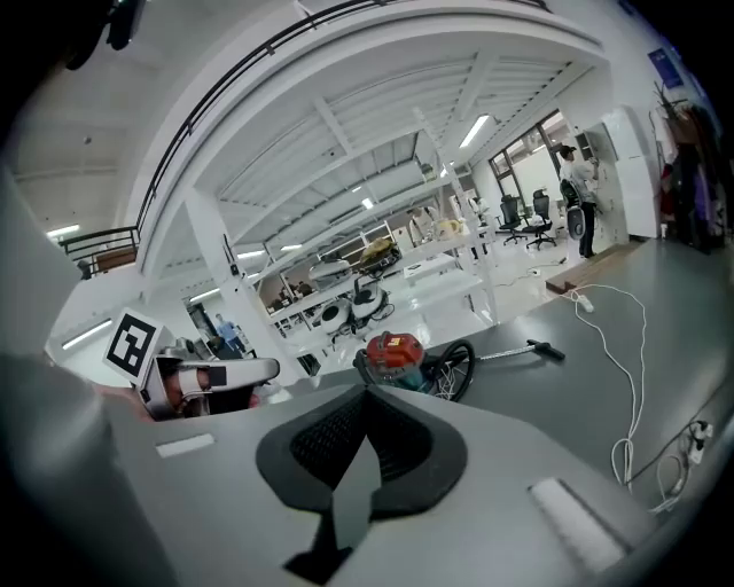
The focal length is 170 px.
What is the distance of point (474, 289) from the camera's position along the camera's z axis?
45.90 inches

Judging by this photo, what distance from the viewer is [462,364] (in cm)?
101.6

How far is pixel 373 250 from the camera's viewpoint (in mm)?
1224

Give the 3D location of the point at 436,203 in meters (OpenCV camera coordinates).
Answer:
(0.681, -0.931, 1.508)

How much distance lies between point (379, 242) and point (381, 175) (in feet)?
2.855

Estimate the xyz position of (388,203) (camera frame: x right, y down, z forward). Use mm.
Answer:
(142, -635, 1068)

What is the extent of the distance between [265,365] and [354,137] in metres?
2.912

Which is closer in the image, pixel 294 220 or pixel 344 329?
pixel 344 329

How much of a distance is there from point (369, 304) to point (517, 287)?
206.8cm

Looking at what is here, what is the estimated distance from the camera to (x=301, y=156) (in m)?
1.988

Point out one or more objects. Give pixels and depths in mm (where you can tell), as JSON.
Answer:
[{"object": "thin white cable", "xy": [625, 449]}, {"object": "silvery metal wand", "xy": [505, 353], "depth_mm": 888}, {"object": "dark grey floor", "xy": [641, 287]}, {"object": "black floor nozzle", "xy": [546, 351]}]

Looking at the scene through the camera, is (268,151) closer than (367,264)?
No

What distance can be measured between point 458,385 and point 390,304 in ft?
2.698

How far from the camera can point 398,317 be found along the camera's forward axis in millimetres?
1324

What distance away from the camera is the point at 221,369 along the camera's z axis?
0.431ft

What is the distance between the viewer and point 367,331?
1376 mm

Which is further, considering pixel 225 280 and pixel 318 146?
pixel 318 146

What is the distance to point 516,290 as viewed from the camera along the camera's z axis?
1.831 m
